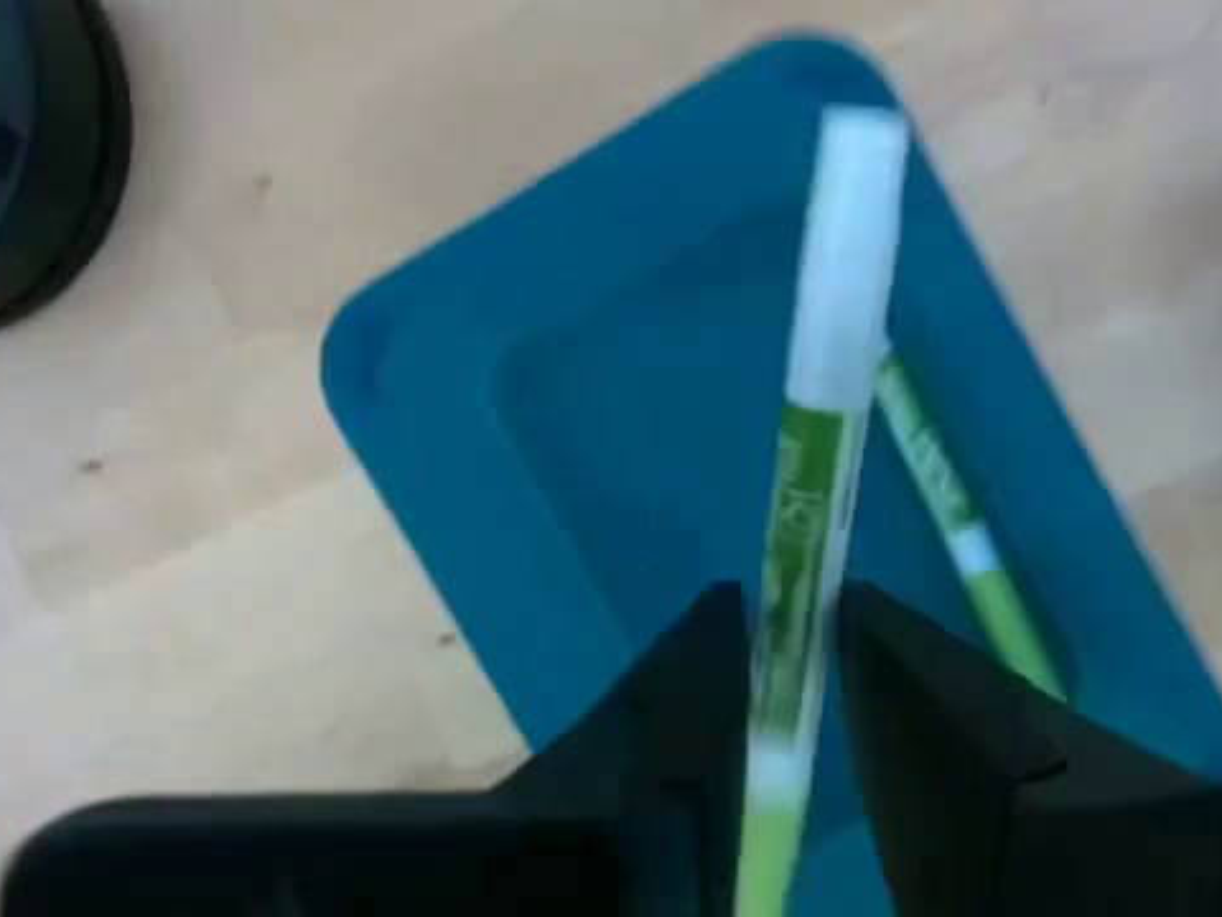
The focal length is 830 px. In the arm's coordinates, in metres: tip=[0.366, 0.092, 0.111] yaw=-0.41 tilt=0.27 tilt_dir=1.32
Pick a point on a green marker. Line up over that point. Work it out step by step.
Green marker: at (815, 436)
Where the gripper would land: (783, 610)
Gap right in the image ~ 0.004 m
Gap up in the image ~ 0.024 m
Image right, in the arm's axes = (cos(yaw), sin(yaw)) = (cos(-0.41), sin(-0.41)) = (0.917, -0.399)
Image up, in the arm's axes = (-sin(yaw), cos(yaw)) = (0.399, 0.917)
Move = gap right * image right + gap up * image up = 0.004 * (0.917, -0.399) + 0.024 * (0.399, 0.917) = (0.013, 0.020) m
Goal = tip + move = (0.366, 0.092) + (0.013, 0.020) = (0.379, 0.112) m
Length of the move = sqrt(0.013**2 + 0.020**2) = 0.024 m
Lined up to begin with (within 0.02 m)? 0.024 >= 0.02, so no
